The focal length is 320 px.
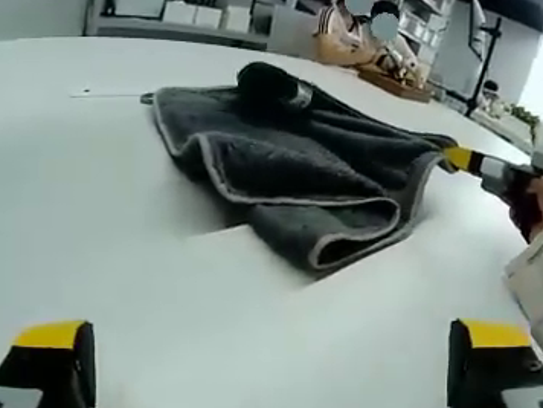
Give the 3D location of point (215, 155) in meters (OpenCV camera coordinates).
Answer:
(-0.043, -0.038, 0.245)

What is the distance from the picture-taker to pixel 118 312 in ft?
0.549

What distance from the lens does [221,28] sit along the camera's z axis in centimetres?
237.6

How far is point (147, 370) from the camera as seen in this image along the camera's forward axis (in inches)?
5.68

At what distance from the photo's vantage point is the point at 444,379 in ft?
0.585

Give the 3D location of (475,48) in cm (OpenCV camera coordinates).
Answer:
(130.9, -96.6, 158.1)

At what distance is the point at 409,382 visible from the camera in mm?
174

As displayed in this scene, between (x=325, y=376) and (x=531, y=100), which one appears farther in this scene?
(x=531, y=100)

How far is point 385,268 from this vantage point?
27.1cm

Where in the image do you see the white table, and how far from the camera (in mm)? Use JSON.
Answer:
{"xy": [2, 216], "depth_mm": 186}

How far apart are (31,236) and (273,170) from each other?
0.201 m

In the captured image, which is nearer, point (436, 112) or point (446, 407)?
point (446, 407)

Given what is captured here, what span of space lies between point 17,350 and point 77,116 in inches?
14.35

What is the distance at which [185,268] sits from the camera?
8.40 inches

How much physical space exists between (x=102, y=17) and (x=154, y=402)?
230.4cm

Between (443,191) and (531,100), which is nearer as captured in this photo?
(443,191)

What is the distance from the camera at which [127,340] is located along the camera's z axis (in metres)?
0.155

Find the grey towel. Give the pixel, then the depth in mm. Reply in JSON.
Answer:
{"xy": [301, 159], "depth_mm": 279}

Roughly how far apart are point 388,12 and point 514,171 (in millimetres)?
1980
